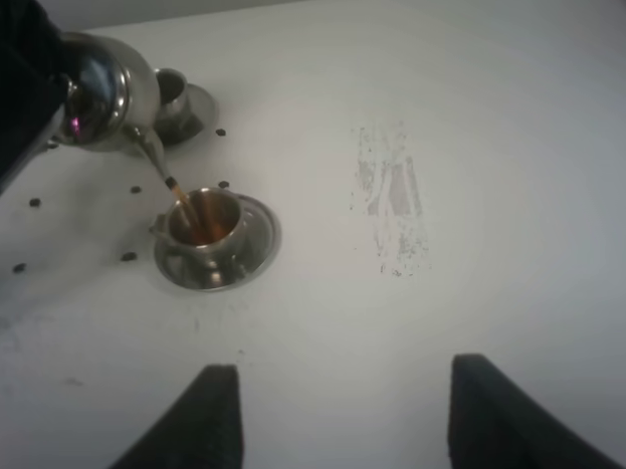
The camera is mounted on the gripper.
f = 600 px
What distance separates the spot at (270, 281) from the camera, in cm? 44.4 centimeters
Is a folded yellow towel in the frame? nope
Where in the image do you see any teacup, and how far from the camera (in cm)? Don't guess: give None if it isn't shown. (201, 220), 45.3 centimeters
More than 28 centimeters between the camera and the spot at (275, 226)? yep
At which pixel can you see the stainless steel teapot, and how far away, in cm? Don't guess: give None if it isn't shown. (100, 92), 35.8 centimeters
